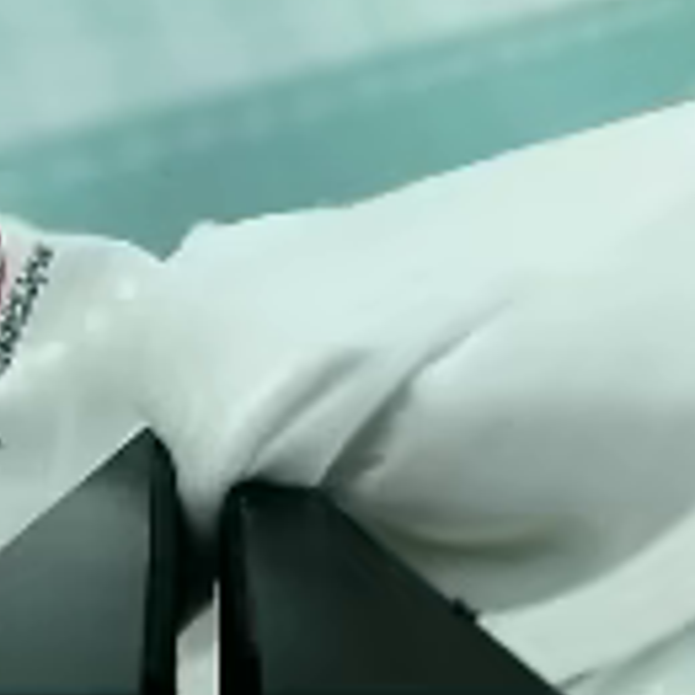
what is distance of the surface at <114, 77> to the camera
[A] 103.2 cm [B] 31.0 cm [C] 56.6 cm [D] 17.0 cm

[C] 56.6 cm

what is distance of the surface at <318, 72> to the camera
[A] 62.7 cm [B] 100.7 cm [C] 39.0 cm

[A] 62.7 cm

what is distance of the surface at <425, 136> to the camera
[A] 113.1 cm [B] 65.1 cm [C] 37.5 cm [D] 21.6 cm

[B] 65.1 cm

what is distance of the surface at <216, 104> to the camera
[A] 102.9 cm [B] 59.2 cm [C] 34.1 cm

[B] 59.2 cm

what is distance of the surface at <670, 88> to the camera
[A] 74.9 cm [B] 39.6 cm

[A] 74.9 cm

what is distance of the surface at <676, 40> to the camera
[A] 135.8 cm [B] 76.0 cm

[B] 76.0 cm

